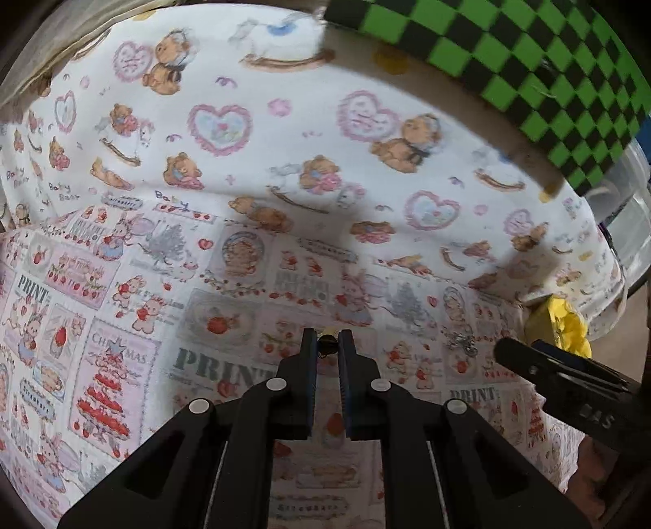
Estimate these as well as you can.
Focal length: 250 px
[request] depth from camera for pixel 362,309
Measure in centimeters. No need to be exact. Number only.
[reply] 16
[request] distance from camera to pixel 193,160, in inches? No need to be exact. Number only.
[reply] 5
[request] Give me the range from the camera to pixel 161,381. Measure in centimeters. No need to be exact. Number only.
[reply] 10
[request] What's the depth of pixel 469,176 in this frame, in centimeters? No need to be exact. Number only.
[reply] 12
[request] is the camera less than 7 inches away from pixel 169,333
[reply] yes
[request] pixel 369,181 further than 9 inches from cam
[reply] no
